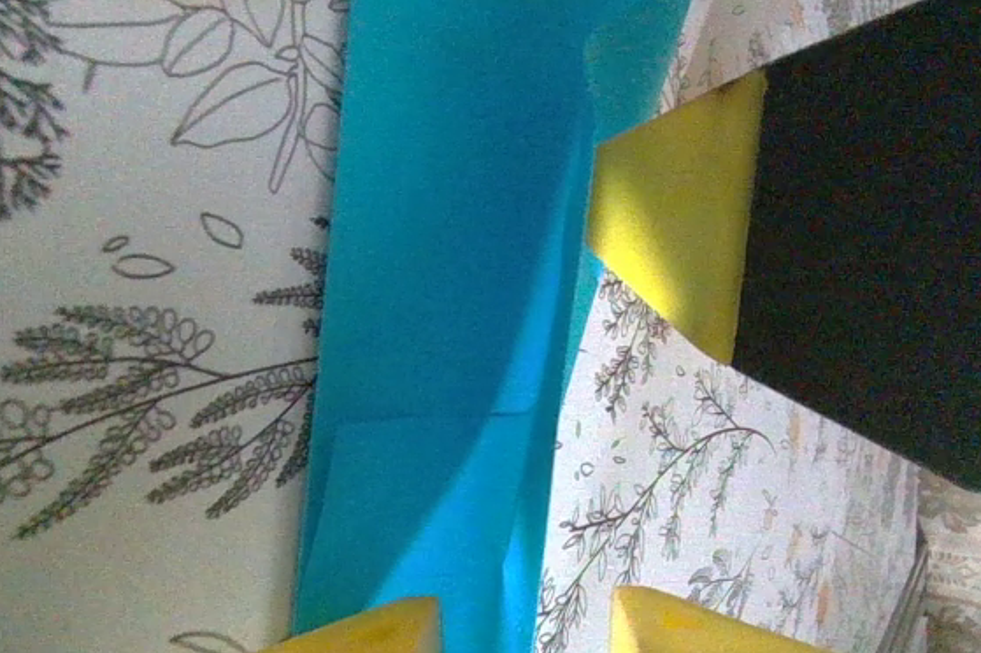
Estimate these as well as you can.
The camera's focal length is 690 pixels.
Please say distance from gripper finger tip until the teal paper @ 471,127. Use mm. Tell me briefly.
Distance from the fingertips to the teal paper @ 471,127: 75 millimeters.

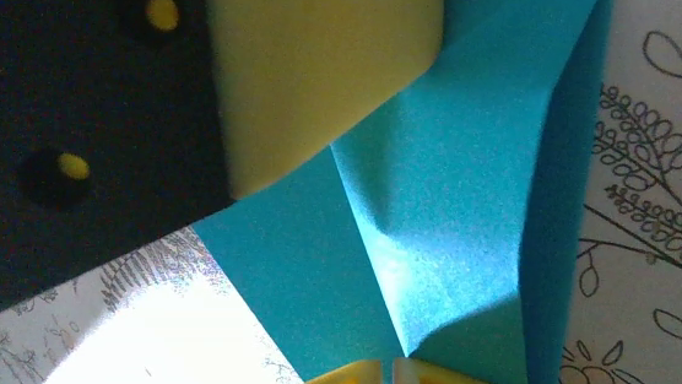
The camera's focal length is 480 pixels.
Please say distance from gripper finger tip until the paper @ 665,364. Use mm. Tell me briefly.
Distance from the fingertips to the paper @ 665,364: 48 millimeters.

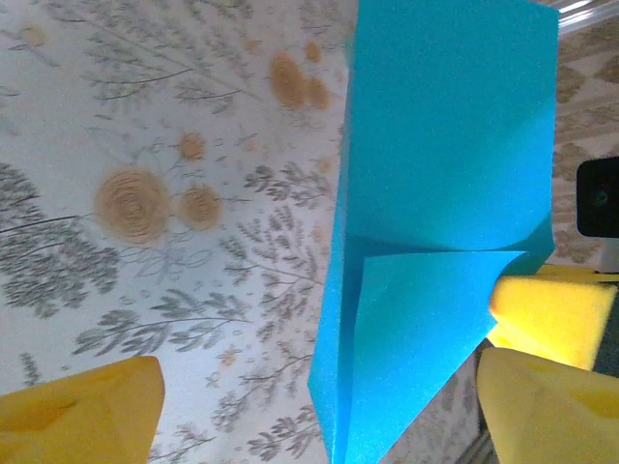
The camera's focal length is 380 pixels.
Please say distance from gripper finger tip until the fern-print table cover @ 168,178. Use mm. Reply in plain English.
Distance from the fingertips to the fern-print table cover: 167 millimeters.

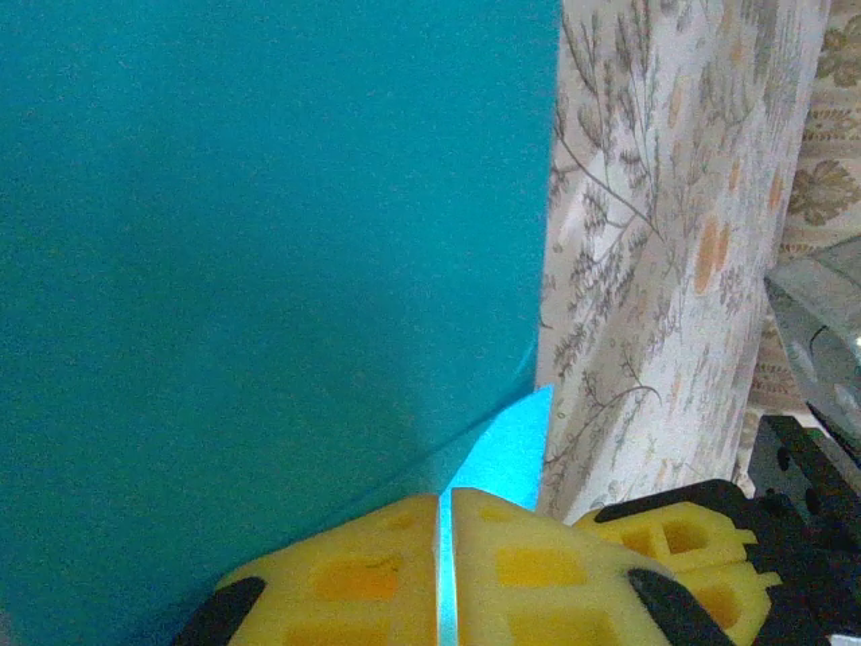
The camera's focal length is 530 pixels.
Please say distance from gripper finger tip until the teal-blue paper sheet @ 273,205. Use mm. Reply in plain English.
Distance from the fingertips to the teal-blue paper sheet @ 273,205: 62 millimeters.

